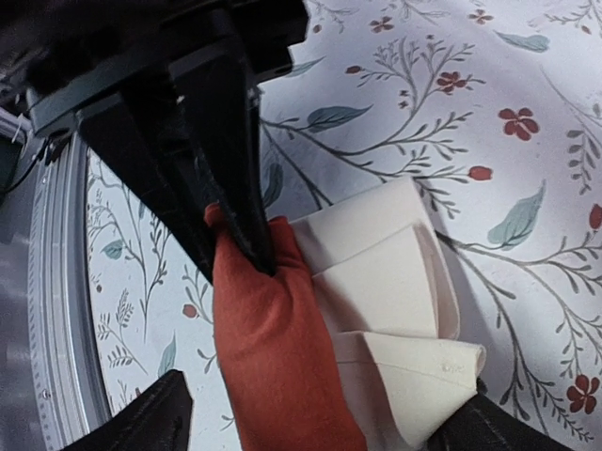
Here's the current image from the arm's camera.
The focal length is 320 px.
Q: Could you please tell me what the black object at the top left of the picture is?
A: A robotic gripper
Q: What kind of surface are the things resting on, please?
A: A white floral-patterned cloth
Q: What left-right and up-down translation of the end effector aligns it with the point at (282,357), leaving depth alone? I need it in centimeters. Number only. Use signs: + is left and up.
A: (+0.7, +1.6)
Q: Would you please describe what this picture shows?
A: A black gripper with ridged fingers pinches a reddish-orange piece of soft material beside a folded cream-coloured piece, above a white cloth patterned with red flowers and green leaves.
